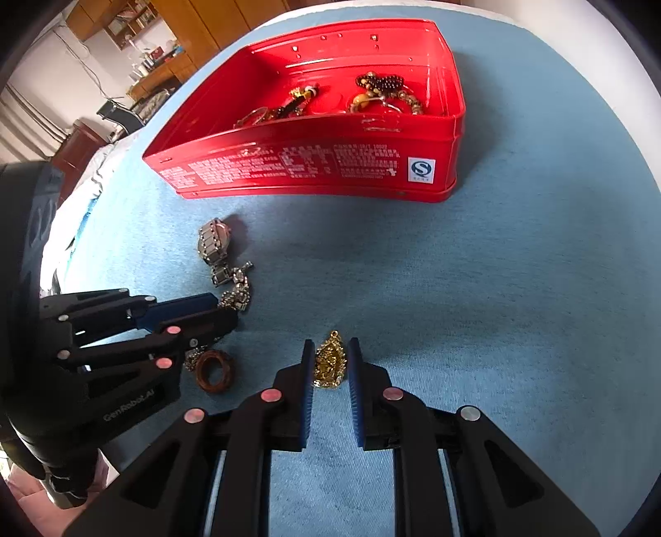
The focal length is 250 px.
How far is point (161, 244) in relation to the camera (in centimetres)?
19.9

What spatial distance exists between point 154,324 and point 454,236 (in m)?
0.185

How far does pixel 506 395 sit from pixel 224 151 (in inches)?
8.63

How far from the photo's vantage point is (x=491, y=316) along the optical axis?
11.6 cm

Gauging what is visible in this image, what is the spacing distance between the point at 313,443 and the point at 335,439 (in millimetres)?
13

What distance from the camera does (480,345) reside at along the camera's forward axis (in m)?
0.113

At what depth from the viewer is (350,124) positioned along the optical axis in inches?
4.16

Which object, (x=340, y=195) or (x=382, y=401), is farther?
(x=340, y=195)

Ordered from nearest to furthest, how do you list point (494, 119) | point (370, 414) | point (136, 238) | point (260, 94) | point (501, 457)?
point (501, 457) → point (370, 414) → point (494, 119) → point (136, 238) → point (260, 94)

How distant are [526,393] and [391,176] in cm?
14.6

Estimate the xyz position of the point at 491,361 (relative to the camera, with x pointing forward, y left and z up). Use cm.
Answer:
(10.9, -8.4, -4.1)

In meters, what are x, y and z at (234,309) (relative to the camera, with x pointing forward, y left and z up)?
(0.152, 0.060, -0.017)

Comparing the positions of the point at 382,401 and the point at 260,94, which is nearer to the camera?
the point at 382,401

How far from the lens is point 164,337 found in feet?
0.324

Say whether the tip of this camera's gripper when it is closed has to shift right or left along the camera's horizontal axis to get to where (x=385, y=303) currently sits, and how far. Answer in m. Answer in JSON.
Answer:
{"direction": "right", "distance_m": 0.028}

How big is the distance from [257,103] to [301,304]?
260 millimetres

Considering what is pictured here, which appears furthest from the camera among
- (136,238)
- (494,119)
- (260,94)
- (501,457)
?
(260,94)

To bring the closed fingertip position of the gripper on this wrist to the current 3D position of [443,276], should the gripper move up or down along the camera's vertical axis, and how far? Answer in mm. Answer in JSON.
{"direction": "up", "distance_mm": 40}

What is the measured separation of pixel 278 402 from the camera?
73 millimetres

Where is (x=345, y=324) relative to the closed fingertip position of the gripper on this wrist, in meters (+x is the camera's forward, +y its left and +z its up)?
(0.006, -0.007, 0.014)

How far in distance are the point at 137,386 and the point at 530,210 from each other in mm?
232

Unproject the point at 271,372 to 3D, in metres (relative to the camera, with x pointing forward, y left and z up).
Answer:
(0.136, 0.033, -0.052)

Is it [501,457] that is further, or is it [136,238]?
[136,238]

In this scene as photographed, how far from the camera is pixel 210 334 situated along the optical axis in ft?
0.416

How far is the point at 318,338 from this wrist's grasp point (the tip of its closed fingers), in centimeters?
1.2

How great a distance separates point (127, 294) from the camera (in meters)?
0.129

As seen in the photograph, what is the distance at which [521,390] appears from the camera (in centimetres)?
9.8
